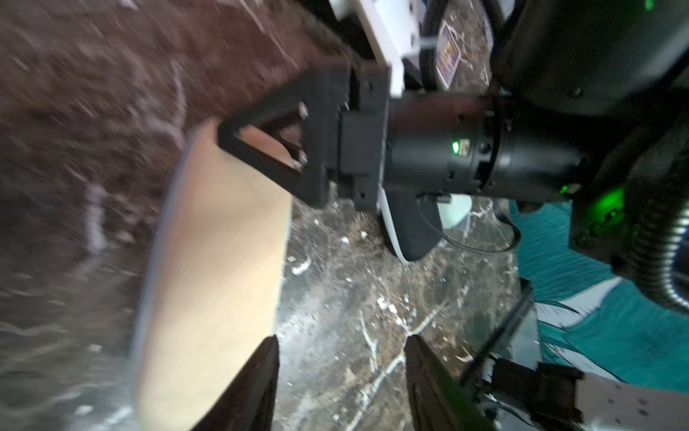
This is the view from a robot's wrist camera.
<question>Tell me how far it is between the surface at <496, 321> and the surface at <504, 263>.</question>
<answer>11.8cm.</answer>
<question>which is nearer, the surface at <243, 259> or the surface at <496, 321></question>
<answer>The surface at <243, 259>.</answer>
<question>Estimate depth: the surface at <72, 80>.</question>
<answer>14.3cm.</answer>
<question>What is the Euclidean distance between the surface at <402, 398> and the surface at <243, 259>?</question>
<answer>28.2cm.</answer>
<question>Compare the depth of the surface at <406, 119> and the surface at <402, 398>; which is closer to the camera?</question>
<answer>The surface at <406, 119>.</answer>
<question>Is the surface at <504, 263> more distant from the camera than 20cm?</question>
<answer>Yes.</answer>
<question>Give me the range from the camera to the surface at <281, 110>.</question>
<answer>12.7cm.</answer>
